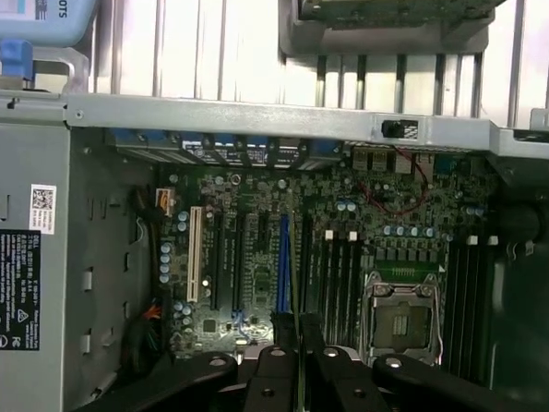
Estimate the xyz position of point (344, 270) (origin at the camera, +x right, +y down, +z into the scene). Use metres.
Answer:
(0.067, 0.061, 0.344)

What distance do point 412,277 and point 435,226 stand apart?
5.4cm

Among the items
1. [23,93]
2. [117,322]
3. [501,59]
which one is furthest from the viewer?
[501,59]

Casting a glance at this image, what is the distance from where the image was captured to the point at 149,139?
228 millimetres

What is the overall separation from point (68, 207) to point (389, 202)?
0.877 feet

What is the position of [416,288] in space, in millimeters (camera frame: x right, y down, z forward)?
(137, 80, 345)

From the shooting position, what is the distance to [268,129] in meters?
0.191

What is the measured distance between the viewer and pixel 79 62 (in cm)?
22.1

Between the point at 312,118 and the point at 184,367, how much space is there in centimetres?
13.8

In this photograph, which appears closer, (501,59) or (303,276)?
(303,276)

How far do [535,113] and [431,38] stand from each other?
0.586 ft

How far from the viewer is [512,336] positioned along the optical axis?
323 mm

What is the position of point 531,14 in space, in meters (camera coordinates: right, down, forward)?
(0.264, -0.197, 0.369)

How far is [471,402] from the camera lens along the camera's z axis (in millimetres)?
79

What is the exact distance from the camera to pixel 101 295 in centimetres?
23.9

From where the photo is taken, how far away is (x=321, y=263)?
34.4 cm

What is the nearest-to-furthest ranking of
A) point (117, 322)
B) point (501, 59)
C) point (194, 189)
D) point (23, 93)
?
point (23, 93), point (117, 322), point (194, 189), point (501, 59)

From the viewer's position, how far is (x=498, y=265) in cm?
34.7

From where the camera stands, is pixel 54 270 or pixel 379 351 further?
pixel 379 351

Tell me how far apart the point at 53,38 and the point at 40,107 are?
6.59 inches

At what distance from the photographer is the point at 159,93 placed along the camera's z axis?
1.165ft

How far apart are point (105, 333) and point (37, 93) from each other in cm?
15.6
